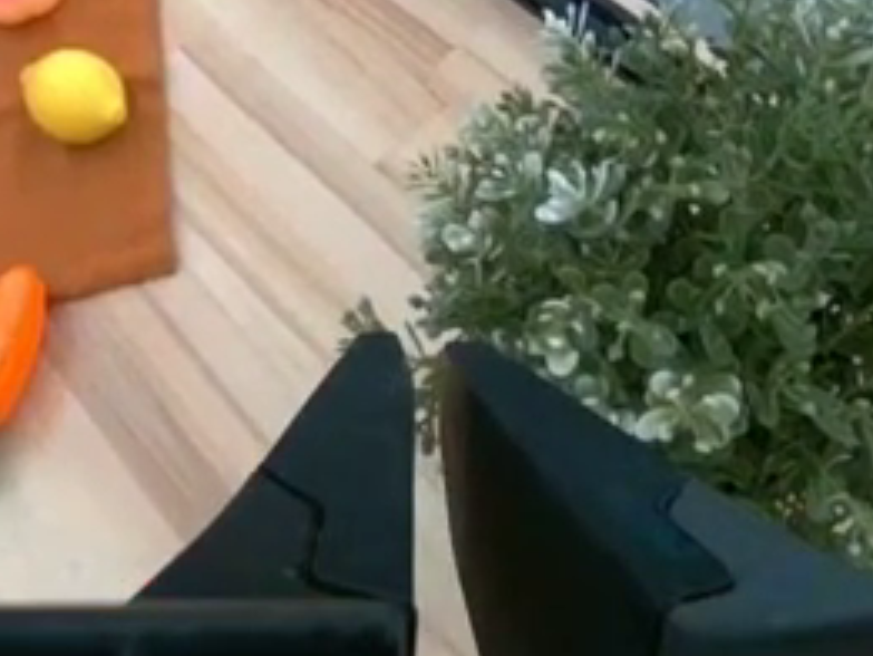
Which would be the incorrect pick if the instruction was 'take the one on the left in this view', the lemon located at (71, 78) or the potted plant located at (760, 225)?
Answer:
The potted plant.
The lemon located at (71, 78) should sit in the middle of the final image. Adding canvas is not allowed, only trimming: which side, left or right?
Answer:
Right.
